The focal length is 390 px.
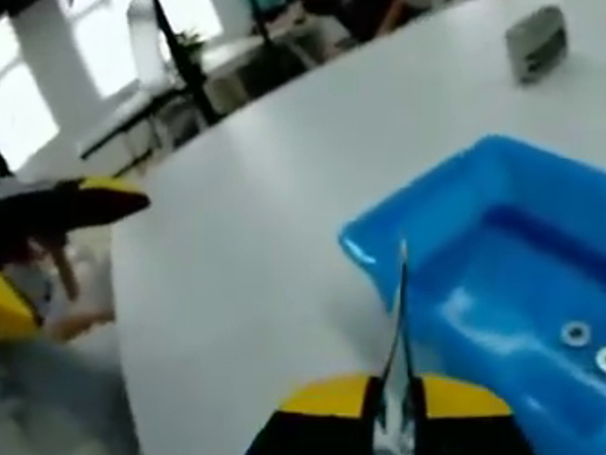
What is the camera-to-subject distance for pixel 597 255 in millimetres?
166

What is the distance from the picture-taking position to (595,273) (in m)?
0.162

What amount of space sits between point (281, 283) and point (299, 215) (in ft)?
0.268

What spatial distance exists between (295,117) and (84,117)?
3907 mm

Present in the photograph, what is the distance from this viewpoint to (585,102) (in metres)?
0.288

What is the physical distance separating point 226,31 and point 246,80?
158.5cm

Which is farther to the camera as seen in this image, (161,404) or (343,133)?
(343,133)

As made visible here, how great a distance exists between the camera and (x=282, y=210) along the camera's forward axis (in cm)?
37.1

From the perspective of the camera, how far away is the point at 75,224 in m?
0.217

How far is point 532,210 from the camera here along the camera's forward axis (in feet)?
0.682

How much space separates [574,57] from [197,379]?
0.546m

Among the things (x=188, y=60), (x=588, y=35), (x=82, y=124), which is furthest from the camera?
(x=82, y=124)

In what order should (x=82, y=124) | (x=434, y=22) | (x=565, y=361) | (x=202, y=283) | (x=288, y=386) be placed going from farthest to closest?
(x=82, y=124) > (x=434, y=22) > (x=202, y=283) > (x=288, y=386) > (x=565, y=361)

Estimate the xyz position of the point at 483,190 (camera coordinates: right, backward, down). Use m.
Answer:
(0.115, -0.228, -0.023)

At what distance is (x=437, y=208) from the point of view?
222 millimetres

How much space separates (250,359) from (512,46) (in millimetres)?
403

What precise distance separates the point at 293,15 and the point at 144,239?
81.89 inches

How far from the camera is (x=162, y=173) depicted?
65.9 cm

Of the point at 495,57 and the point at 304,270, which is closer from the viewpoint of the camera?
the point at 304,270

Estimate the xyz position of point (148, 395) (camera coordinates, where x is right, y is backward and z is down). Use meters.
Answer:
(-0.119, -0.250, 0.123)

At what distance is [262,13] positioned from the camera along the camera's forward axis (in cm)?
169.0

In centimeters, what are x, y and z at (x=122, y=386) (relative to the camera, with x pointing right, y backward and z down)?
(-15.6, -27.9, 13.2)

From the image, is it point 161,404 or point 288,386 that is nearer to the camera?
point 288,386
